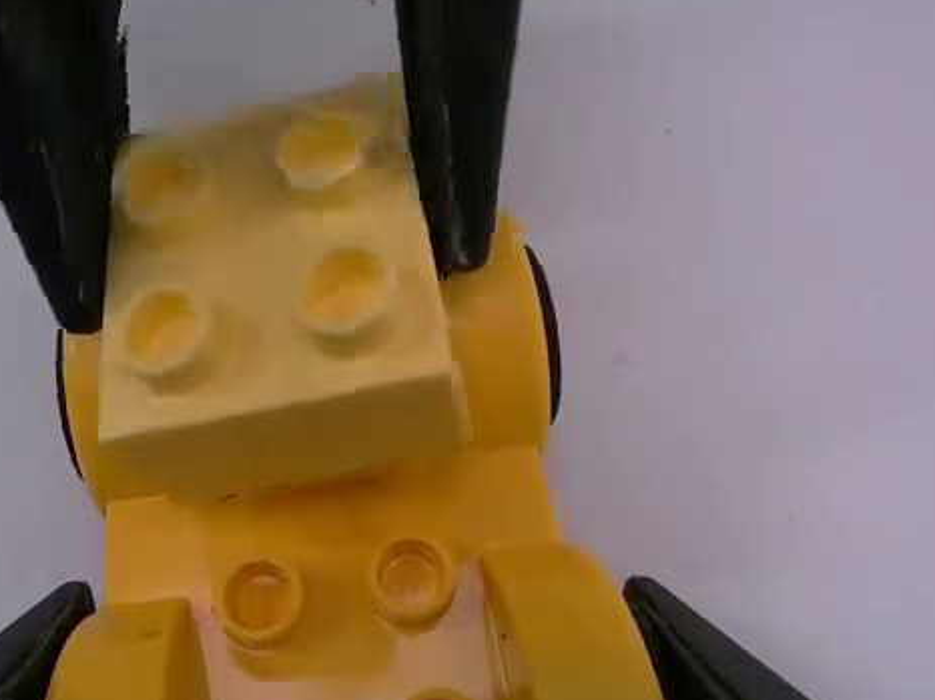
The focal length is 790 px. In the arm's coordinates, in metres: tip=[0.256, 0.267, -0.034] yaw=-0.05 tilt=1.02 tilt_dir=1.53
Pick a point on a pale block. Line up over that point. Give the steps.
Pale block: pixel (275, 299)
Spot straight below the gripper: (363, 626)
Error right in the picture: about -0.006 m
Error up in the picture: about 0.021 m
Picture right, in the arm's axes = (cos(yaw), sin(yaw)) = (cos(-0.05), sin(-0.05)) = (0.999, -0.050)
Picture up, in the arm's axes = (-sin(yaw), cos(yaw)) = (0.050, 0.999)
Move = error right * picture right + error up * picture up = -0.006 * (0.999, -0.050) + 0.021 * (0.050, 0.999) = (-0.005, 0.021) m
New position = tip + move = (0.256, 0.267) + (-0.005, 0.021) = (0.251, 0.288) m
Length of the move = sqrt((-0.005)^2 + 0.021^2) = 0.022 m
Already lined up (within 0.02 m)? 0.022 >= 0.02, so no
